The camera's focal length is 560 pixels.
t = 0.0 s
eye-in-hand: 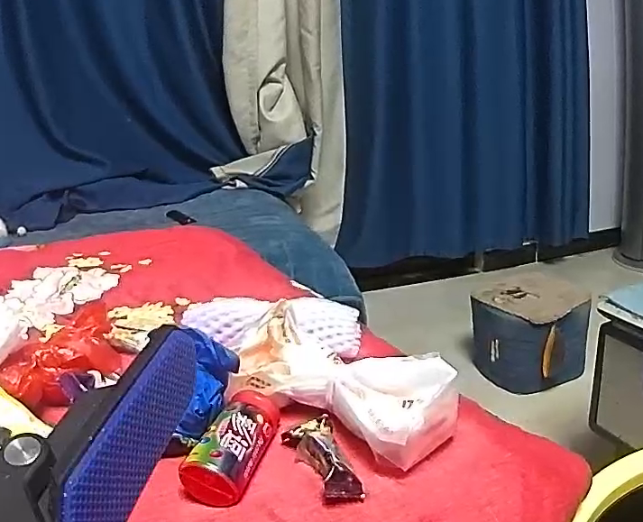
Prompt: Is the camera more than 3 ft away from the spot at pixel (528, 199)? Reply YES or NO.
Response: YES

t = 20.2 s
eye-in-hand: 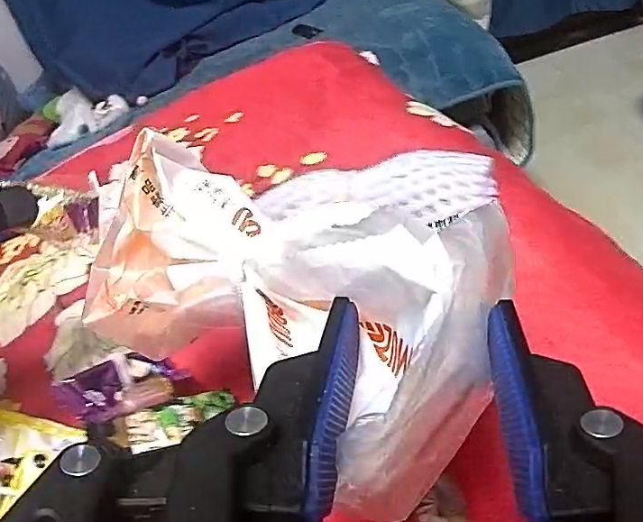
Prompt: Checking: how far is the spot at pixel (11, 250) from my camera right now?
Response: ~1.8 ft

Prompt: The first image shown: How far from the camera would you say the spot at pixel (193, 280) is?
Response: ~2.1 ft

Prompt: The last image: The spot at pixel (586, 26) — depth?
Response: ~5.6 ft

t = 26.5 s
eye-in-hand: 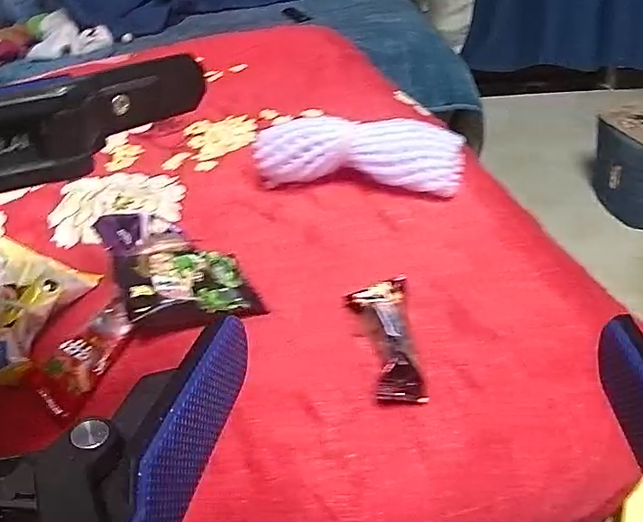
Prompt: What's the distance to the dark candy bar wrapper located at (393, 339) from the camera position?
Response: ~0.8 ft

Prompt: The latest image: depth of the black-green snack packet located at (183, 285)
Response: ~0.9 ft

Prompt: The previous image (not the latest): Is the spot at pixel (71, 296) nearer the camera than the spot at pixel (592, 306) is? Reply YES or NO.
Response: NO

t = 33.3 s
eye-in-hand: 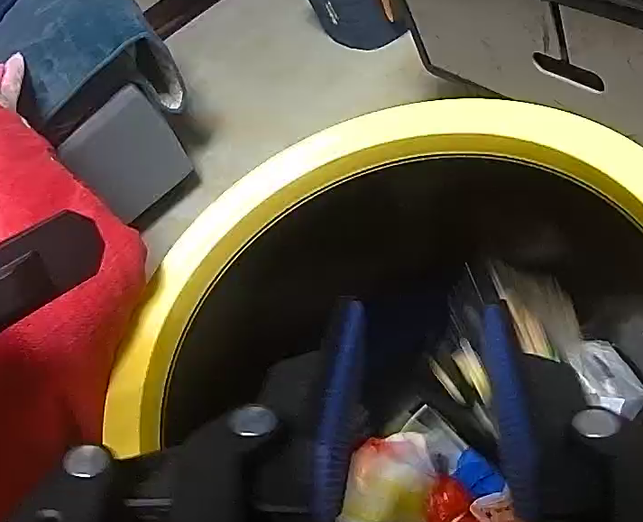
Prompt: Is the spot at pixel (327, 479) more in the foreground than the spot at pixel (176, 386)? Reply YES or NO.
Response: YES

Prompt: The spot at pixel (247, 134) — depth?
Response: ~4.2 ft

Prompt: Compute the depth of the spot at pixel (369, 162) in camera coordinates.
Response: ~0.9 ft

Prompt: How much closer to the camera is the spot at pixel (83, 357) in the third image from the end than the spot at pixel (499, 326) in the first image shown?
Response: 3.5 ft

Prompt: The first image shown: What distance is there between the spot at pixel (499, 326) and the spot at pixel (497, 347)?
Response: ~0.2 ft

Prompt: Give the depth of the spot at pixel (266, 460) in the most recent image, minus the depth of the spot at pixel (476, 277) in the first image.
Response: -7.2 ft

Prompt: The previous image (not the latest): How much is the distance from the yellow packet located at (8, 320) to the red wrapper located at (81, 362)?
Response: ~0.2 ft

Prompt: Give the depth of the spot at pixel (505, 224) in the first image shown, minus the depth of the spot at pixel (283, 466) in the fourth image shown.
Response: 7.1 ft

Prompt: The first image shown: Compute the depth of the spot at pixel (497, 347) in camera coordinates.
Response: ~4.6 ft

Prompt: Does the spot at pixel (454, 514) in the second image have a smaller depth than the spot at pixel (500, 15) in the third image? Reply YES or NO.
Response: YES

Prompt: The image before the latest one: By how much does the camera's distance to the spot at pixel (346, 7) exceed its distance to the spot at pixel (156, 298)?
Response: ~3.3 ft

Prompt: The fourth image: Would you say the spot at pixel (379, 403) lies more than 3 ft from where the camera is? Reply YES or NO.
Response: NO

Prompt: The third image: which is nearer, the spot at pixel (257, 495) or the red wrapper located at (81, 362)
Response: the spot at pixel (257, 495)

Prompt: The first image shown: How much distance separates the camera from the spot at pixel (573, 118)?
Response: ~7.0 ft

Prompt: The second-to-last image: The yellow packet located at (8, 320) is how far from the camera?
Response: ~0.9 ft

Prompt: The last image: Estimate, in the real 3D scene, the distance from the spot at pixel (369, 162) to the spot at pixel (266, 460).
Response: ~0.7 ft

